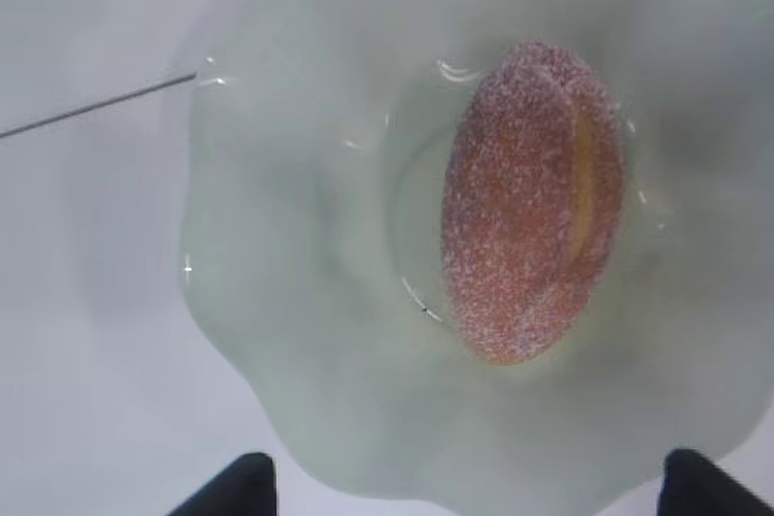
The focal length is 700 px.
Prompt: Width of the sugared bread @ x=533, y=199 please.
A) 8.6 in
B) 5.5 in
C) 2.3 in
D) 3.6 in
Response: C

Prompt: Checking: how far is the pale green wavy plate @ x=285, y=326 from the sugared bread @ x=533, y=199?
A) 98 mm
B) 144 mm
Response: A

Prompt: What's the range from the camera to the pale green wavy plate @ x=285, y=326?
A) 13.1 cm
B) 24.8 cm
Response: B

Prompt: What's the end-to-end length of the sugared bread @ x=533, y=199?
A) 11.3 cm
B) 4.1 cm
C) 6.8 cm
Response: A

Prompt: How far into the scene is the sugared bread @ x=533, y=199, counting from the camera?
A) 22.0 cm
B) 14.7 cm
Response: A

